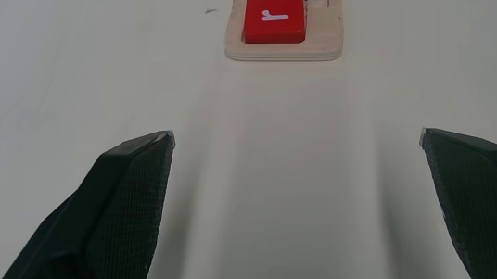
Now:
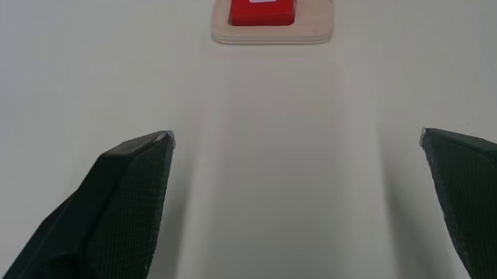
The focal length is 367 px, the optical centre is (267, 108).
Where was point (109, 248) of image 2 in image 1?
on the gripper
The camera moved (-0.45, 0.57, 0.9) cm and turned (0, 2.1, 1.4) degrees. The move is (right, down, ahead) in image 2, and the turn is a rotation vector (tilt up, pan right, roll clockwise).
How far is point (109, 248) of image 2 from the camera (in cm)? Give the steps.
In image 1: it moves with the camera, so can't triangulate
Depth by eye ≈ 6.6 cm
